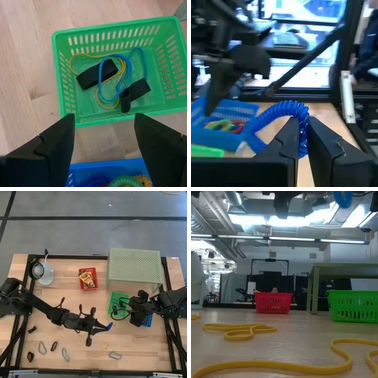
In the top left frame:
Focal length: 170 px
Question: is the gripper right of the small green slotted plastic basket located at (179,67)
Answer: no

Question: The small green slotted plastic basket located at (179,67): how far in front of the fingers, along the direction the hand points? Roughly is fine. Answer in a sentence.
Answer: Looking down the gripper's axis, the fingertips are behind the small green slotted plastic basket located at (179,67) by 4 inches.

